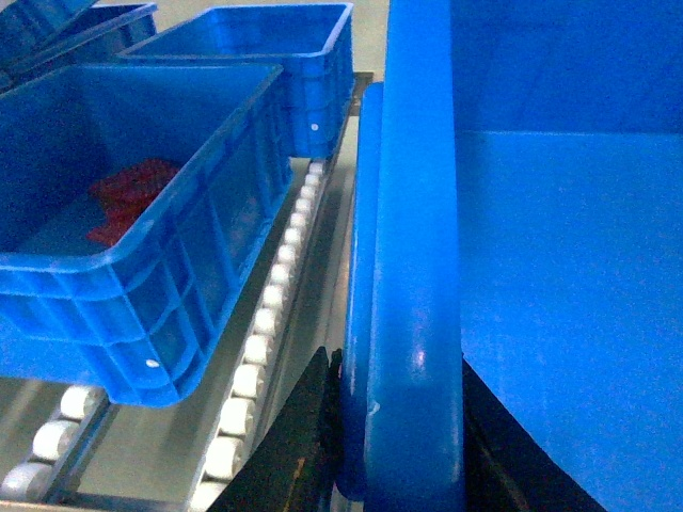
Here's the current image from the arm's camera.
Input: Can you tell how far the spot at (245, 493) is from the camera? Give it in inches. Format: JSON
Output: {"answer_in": 2.5}
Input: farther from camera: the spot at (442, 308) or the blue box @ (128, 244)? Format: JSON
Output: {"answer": "blue box @ (128, 244)"}
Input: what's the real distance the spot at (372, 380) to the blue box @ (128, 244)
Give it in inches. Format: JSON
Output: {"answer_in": 9.9}
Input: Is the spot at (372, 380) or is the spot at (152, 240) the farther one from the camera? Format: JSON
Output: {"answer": "spot at (152, 240)"}
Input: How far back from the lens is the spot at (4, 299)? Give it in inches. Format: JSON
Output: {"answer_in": 11.9}
